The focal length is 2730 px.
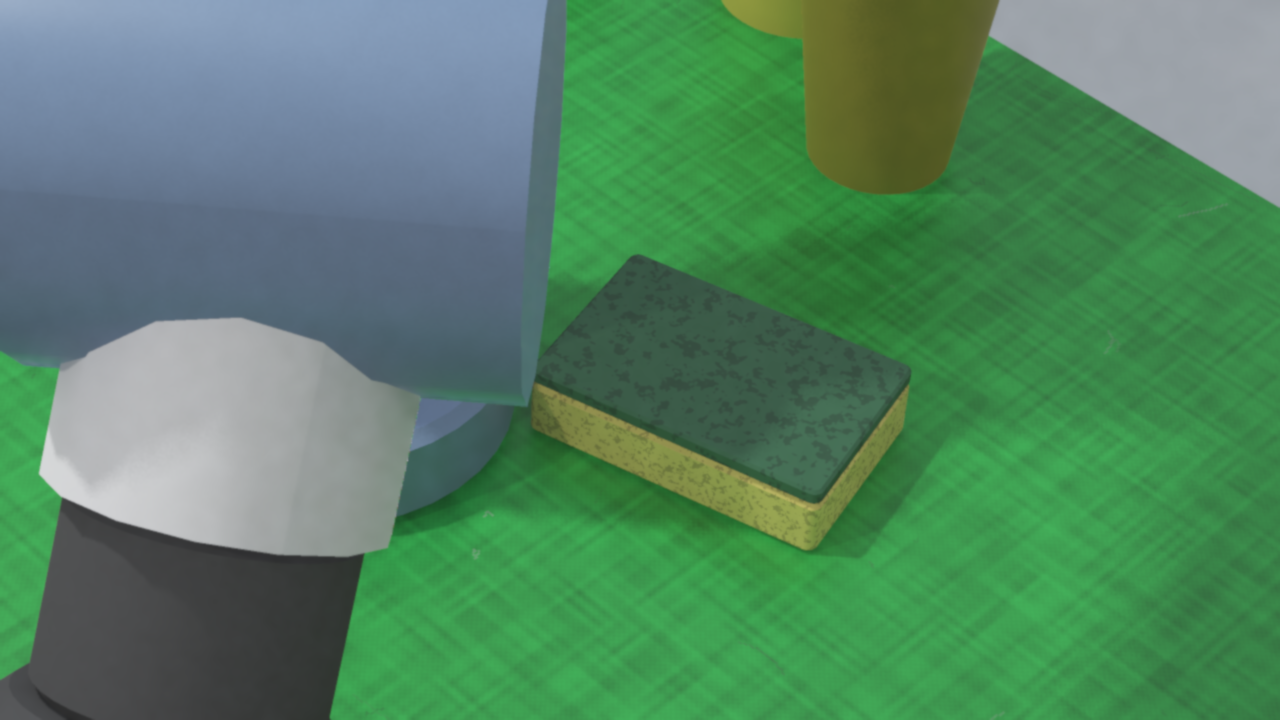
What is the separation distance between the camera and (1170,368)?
924 millimetres

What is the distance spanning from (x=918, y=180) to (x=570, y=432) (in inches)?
7.20

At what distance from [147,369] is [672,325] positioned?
0.405 m

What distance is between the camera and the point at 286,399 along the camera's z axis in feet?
1.625

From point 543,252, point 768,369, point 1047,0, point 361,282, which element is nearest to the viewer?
point 361,282

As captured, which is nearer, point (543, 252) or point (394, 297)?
point (394, 297)

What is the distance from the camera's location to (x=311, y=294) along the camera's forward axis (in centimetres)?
48.5

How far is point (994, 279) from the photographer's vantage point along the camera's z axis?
3.124ft

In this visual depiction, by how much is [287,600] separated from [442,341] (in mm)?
60

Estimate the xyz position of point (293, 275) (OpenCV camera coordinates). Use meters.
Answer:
(-0.061, -0.015, 0.484)

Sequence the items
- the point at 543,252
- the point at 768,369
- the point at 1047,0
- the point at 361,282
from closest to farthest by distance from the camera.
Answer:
the point at 361,282 < the point at 543,252 < the point at 768,369 < the point at 1047,0

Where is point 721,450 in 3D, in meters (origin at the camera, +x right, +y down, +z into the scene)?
(0.025, 0.028, 0.847)

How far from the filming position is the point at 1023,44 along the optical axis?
2.163 m

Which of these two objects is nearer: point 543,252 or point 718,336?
point 543,252

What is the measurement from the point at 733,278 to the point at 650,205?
47 mm

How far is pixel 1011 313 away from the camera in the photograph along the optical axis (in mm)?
940

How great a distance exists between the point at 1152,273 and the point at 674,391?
19.7cm

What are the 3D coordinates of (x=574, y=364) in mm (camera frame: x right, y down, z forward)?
(-21, 1, 871)

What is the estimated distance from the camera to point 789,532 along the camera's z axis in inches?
33.54

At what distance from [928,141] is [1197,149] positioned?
3.802ft

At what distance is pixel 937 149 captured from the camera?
0.974 metres

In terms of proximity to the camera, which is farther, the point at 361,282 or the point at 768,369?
the point at 768,369

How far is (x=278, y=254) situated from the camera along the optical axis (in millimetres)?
482
